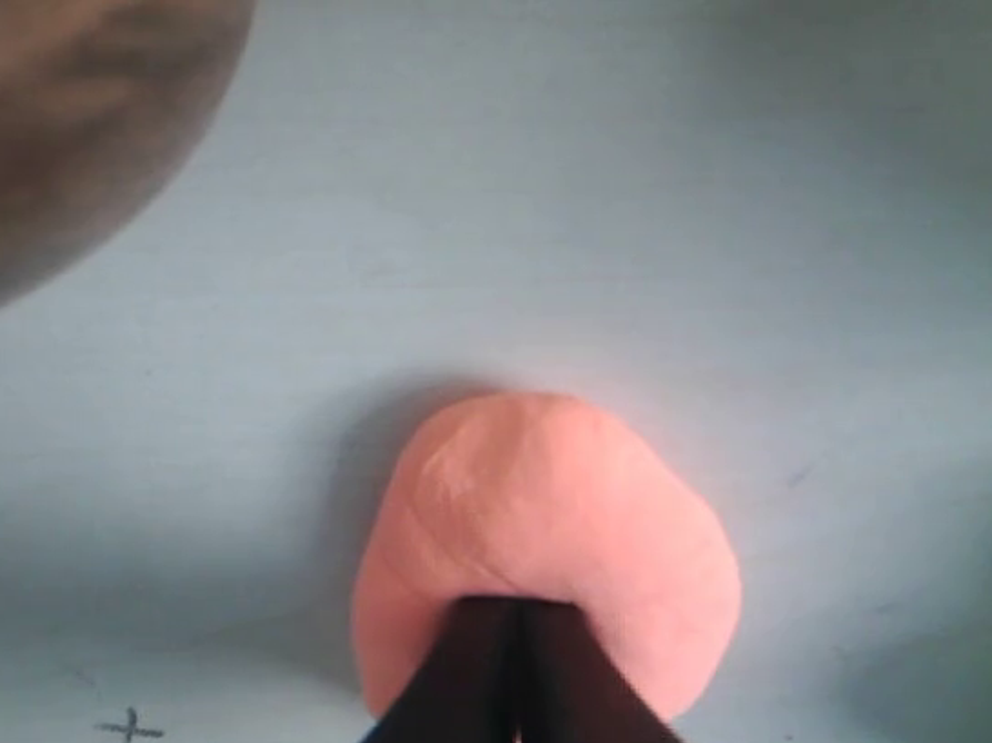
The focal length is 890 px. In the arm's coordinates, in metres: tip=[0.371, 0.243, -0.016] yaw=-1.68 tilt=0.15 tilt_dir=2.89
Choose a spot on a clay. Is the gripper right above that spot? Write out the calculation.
Clay: at (522, 495)
Spot straight below the gripper: (521, 591)
Gap right in the image ≈ -0.001 m
Gap up in the image ≈ 0.025 m
Image right, in the arm's axes = (cos(yaw), sin(yaw)) = (cos(-1.68), sin(-1.68)) = (-0.109, -0.994)
Image up, in the arm's axes = (-sin(yaw), cos(yaw)) = (0.994, -0.109)
Move = gap right * image right + gap up * image up = -0.001 * (-0.109, -0.994) + 0.025 * (0.994, -0.109) = (0.025, -0.002) m
Target = tip + move = (0.371, 0.243) + (0.025, -0.002) = (0.396, 0.241) m
Length of the move = sqrt(0.025^2 + (-0.002)^2) = 0.025 m
Lined up (within 0.02 m)? 0.025 >= 0.02, so no
